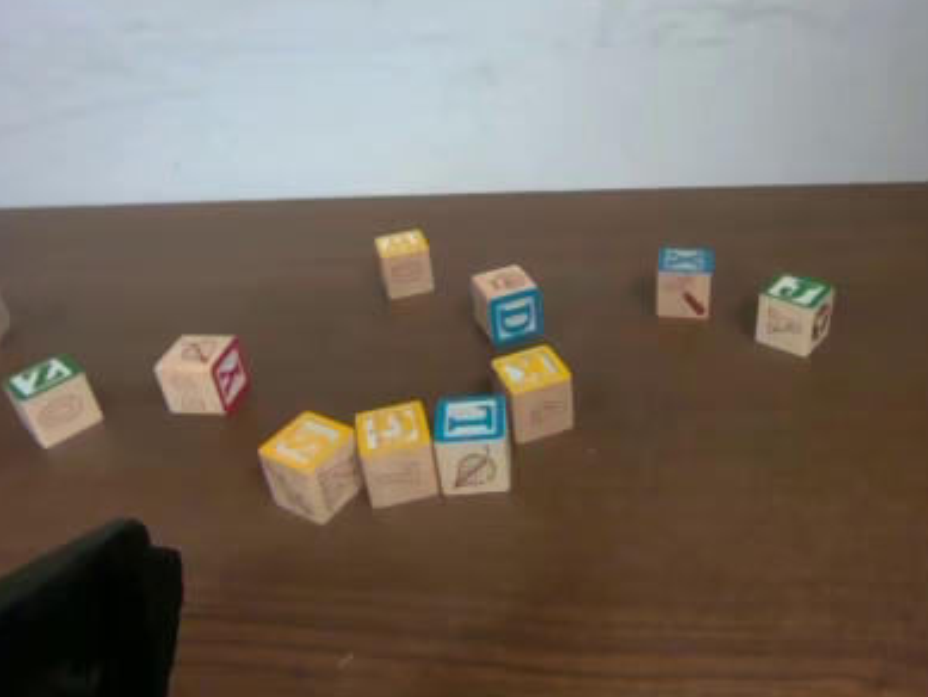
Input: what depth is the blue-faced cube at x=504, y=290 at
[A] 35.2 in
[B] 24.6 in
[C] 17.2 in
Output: C
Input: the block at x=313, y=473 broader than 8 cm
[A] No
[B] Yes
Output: A
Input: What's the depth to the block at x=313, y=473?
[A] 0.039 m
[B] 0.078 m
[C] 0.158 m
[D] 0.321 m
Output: D
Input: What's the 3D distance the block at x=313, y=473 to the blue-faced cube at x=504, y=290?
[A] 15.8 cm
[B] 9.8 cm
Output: A
